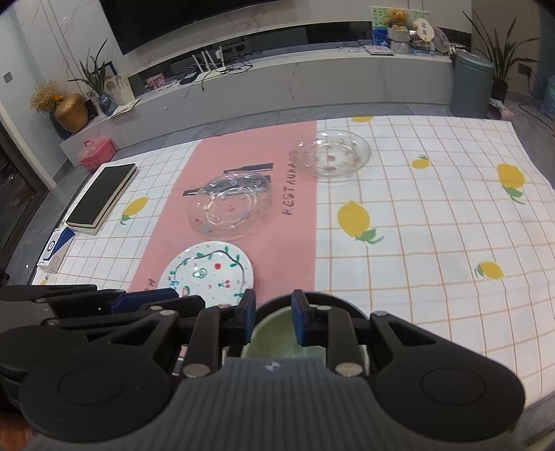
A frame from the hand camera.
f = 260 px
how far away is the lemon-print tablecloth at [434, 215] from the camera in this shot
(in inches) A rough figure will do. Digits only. 14
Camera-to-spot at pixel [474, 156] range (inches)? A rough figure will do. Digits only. 16
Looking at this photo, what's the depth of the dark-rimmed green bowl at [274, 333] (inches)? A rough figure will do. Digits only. 8
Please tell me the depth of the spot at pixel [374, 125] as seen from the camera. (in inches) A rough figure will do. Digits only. 20
